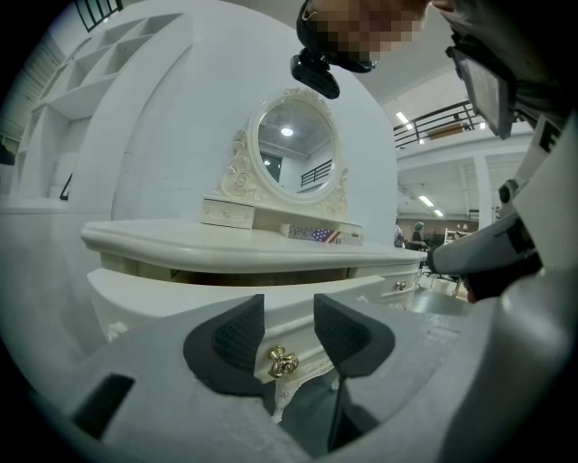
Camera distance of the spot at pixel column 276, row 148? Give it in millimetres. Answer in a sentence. From the viewpoint of this photo, the spot at pixel column 276, row 148 is 613 mm away.
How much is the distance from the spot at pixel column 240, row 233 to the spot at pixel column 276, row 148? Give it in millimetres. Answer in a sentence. The segment joining the spot at pixel column 240, row 233 and the spot at pixel column 276, row 148 has a length of 508 mm.
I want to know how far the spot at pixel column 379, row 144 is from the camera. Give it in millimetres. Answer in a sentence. From the lens, the spot at pixel column 379, row 144 is about 933 mm away.
